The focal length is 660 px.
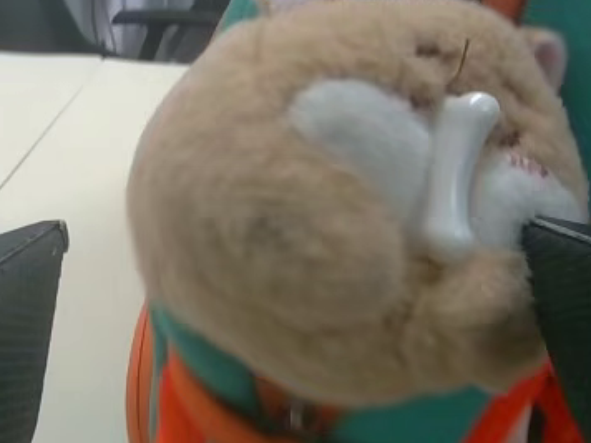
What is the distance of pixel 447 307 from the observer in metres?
0.09

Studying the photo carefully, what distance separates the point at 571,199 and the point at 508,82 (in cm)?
2.0

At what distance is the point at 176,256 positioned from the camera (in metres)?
0.10

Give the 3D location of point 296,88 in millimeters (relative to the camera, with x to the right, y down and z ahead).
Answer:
(0, -19, 96)

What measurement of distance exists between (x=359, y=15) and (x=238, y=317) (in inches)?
1.88

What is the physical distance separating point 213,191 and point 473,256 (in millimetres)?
37

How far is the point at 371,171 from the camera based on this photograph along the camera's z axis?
9.6 cm

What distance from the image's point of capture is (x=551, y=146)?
0.348 ft

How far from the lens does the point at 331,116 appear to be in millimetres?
95

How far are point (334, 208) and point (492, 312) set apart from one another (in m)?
0.03

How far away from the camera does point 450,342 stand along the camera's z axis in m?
0.09

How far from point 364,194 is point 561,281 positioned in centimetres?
2.8

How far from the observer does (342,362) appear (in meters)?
0.09

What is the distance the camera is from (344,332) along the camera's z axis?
95mm

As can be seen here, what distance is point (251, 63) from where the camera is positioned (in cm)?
9.8

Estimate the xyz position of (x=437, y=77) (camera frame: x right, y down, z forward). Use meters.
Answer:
(0.020, -0.021, 0.097)

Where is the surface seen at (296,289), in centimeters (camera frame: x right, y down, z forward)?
(0.0, 0.9, 9.2)
